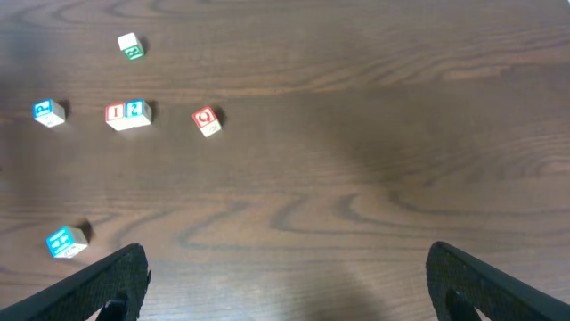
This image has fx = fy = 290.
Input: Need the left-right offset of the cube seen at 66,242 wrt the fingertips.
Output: 294 mm left
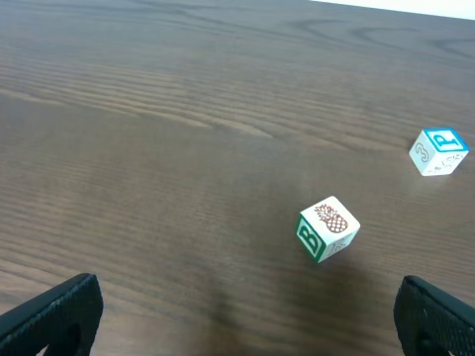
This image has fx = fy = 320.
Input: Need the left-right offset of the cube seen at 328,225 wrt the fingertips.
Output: 55 mm right
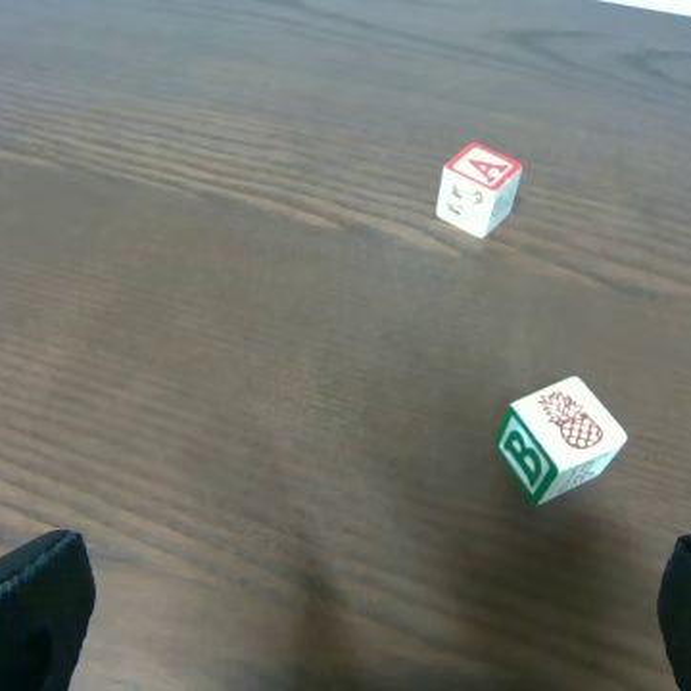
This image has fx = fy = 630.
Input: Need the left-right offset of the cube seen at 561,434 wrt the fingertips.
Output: 65 mm right
